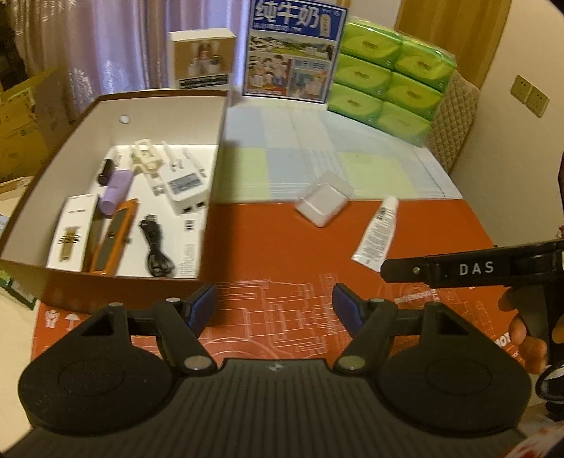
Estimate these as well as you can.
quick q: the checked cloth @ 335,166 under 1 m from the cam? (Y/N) Y
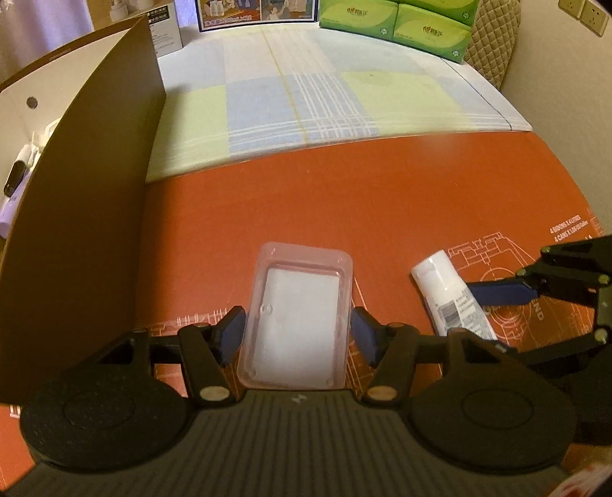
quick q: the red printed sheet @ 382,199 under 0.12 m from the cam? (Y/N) N
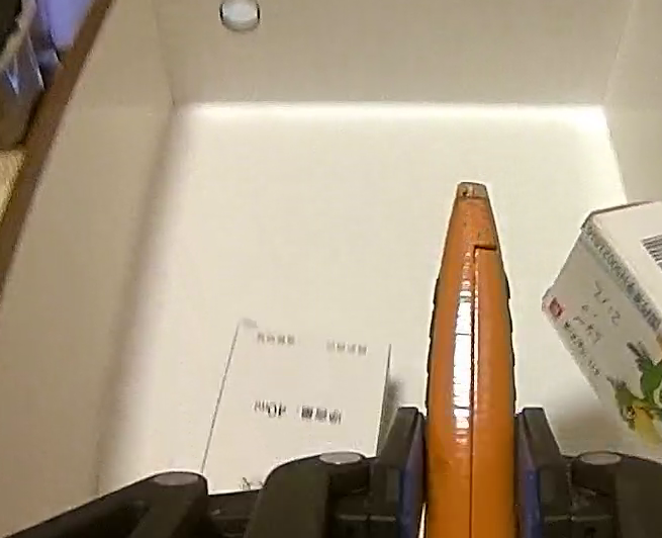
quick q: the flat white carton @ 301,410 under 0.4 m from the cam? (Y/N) Y
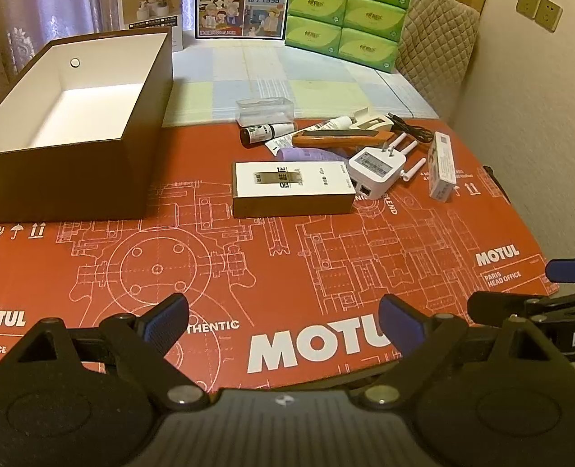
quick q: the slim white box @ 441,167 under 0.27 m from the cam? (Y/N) N
